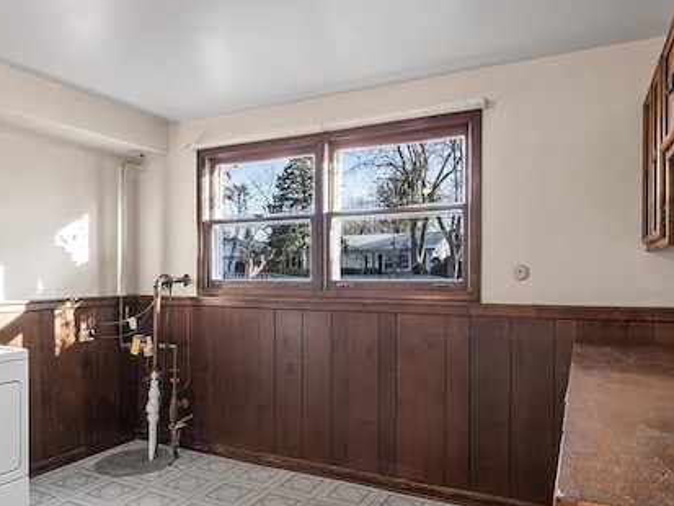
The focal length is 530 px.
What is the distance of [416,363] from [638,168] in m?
1.51

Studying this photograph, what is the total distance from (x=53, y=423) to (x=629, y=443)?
11.2ft

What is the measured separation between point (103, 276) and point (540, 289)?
3006mm

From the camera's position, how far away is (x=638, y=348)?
2572 millimetres

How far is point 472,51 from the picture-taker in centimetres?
286

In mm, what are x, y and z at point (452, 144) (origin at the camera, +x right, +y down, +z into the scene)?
(672, -631, 3223)

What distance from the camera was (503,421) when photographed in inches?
115

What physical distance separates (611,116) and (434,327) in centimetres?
140

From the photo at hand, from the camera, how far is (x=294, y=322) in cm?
346

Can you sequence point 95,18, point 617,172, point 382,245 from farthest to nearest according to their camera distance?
1. point 382,245
2. point 617,172
3. point 95,18

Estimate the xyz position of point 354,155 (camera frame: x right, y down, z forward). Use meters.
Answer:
(0.11, -0.62, 3.48)

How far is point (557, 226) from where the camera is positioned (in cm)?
290

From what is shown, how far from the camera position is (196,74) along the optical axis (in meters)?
3.04

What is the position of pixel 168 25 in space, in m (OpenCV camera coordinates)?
(-0.78, -1.04, 2.44)

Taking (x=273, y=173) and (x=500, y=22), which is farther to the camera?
(x=273, y=173)

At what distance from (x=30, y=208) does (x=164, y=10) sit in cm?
181

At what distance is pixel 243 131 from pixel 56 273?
163 centimetres

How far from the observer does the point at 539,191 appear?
294 centimetres

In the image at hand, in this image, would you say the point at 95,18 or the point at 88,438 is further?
the point at 88,438

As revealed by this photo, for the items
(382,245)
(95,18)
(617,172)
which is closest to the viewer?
(95,18)

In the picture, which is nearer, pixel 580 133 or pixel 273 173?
pixel 580 133

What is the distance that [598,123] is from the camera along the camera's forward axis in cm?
284

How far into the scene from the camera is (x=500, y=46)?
281 centimetres
